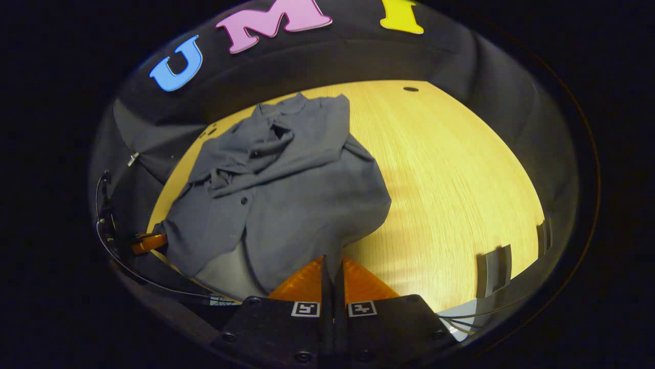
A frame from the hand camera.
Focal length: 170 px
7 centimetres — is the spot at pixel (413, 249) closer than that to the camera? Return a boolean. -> False
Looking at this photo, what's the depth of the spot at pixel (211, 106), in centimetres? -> Approx. 53.5 centimetres
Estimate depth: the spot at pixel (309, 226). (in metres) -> Approx. 0.206 metres
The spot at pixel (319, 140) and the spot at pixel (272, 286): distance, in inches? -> Approx. 10.2 inches
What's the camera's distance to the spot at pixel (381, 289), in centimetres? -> Approx. 8.1 centimetres
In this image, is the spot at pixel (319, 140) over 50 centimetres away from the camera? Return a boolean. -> False
